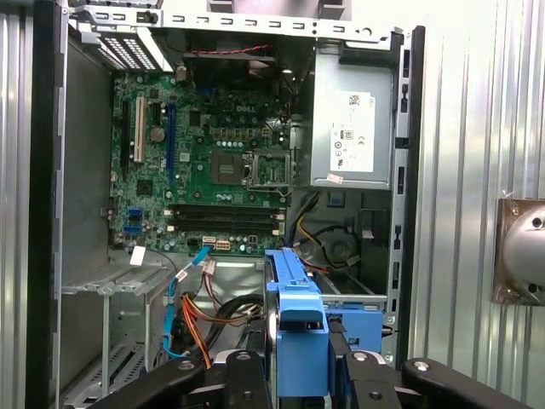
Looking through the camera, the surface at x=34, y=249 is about 31 centimetres away.
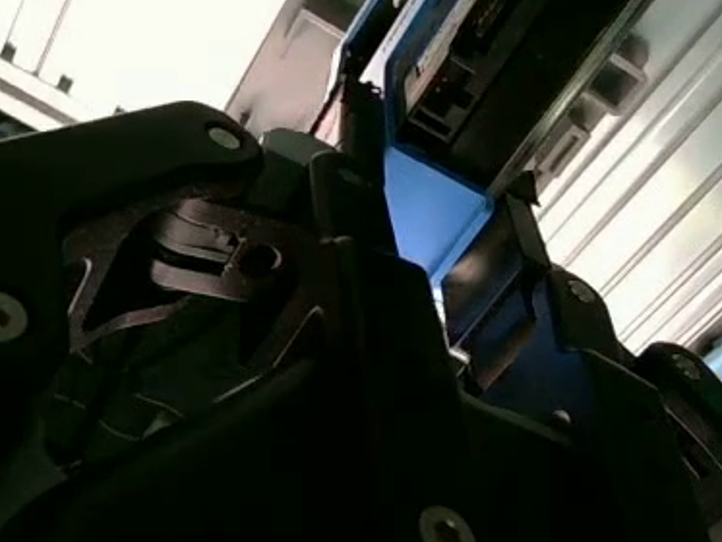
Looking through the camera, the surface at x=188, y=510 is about 7 centimetres away.
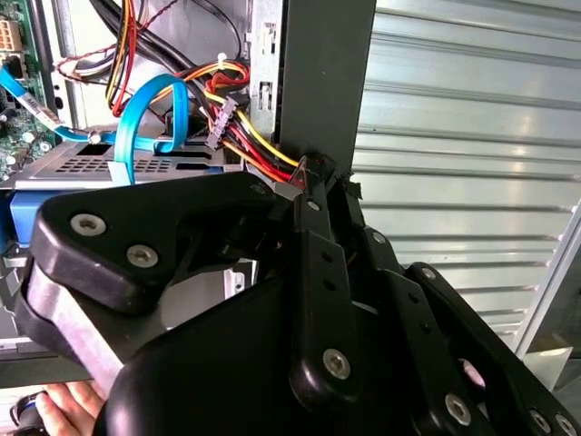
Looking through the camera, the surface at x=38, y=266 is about 7 centimetres away.
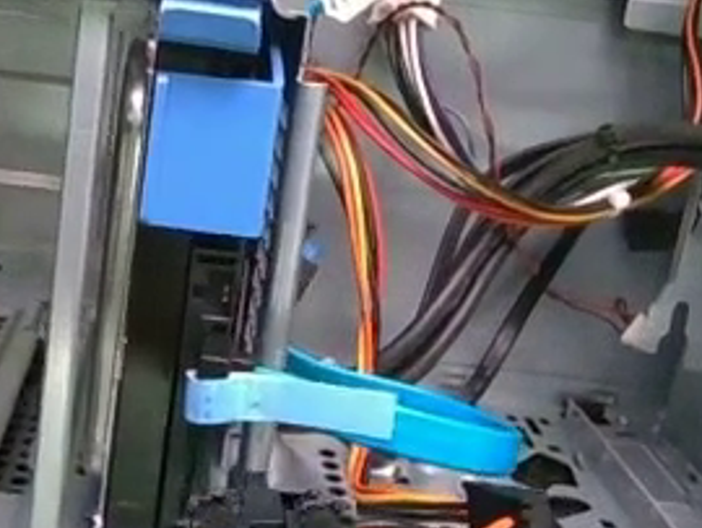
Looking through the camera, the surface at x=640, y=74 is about 34 centimetres away.
